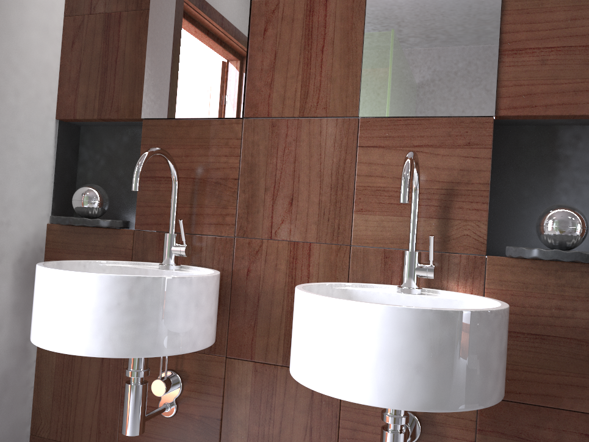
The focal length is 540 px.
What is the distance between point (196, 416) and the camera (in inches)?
57.0

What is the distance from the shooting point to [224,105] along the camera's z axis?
57.5 inches

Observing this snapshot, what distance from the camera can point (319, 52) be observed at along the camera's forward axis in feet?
4.53

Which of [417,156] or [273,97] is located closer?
[417,156]

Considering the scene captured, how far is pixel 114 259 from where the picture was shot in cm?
156

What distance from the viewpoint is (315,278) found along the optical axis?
4.45ft

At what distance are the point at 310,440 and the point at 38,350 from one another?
2.88 ft

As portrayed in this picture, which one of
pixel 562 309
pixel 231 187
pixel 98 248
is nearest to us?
pixel 562 309

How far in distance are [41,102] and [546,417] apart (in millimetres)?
1567

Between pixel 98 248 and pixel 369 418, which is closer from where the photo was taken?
pixel 369 418

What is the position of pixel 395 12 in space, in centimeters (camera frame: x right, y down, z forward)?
(25, -51, 131)

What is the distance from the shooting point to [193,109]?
1490 millimetres

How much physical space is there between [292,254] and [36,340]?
61 cm

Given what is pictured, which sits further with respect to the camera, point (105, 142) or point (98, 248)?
point (105, 142)

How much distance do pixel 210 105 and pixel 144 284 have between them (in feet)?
1.91

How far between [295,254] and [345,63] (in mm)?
497

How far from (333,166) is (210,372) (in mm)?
634

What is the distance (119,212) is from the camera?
67.0 inches

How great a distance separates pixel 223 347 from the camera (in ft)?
4.70

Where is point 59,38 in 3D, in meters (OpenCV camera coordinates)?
(-0.72, -0.56, 1.65)

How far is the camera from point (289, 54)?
55.4 inches

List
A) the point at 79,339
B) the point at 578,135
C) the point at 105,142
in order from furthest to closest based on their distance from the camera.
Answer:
the point at 105,142 > the point at 578,135 > the point at 79,339

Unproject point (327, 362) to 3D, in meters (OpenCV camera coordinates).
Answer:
(0.06, 0.24, 0.93)
